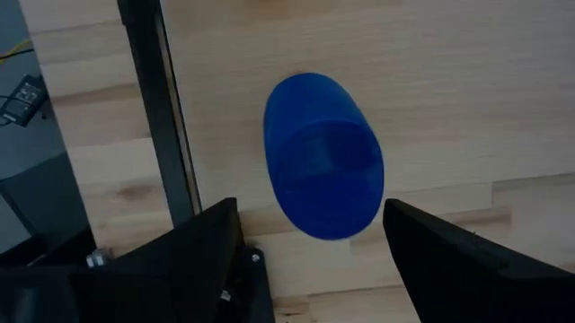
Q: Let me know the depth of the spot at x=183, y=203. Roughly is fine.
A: Roughly 17 cm.
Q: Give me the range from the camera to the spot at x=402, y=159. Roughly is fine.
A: Roughly 19 cm.
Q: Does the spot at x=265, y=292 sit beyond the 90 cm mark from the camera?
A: No.
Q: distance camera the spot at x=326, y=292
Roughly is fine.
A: Roughly 38 cm.
